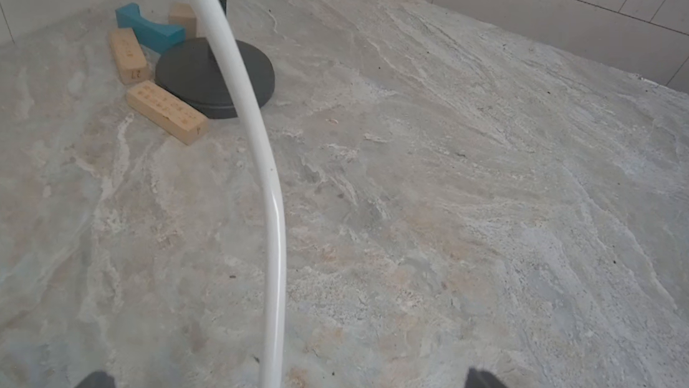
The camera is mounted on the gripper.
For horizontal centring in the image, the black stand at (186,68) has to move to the right.
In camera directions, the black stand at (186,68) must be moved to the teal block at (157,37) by 3.7 cm left, 3.5 cm up and 3.0 cm forward.
